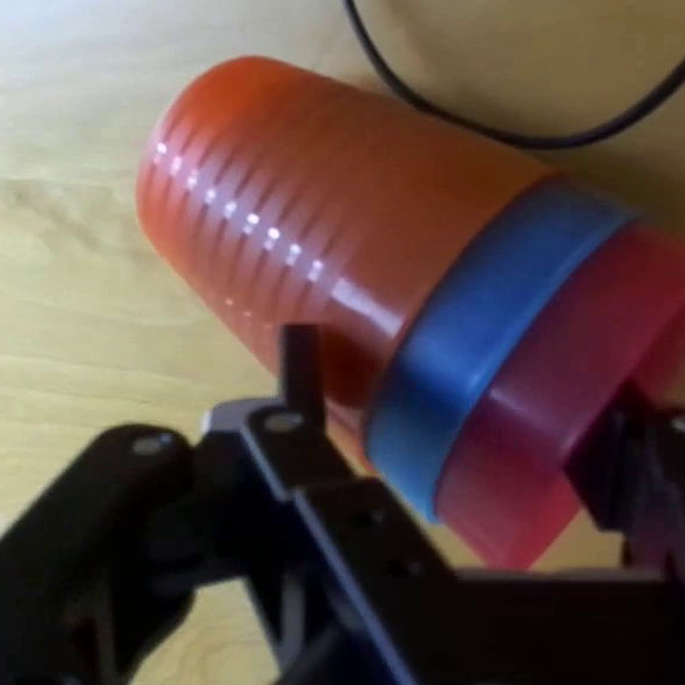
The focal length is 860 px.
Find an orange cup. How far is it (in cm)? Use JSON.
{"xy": [330, 182], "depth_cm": 16.8}
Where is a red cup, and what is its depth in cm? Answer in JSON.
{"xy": [563, 370], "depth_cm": 13.7}
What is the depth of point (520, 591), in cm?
9.3
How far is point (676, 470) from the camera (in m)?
0.111
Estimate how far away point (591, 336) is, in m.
0.136
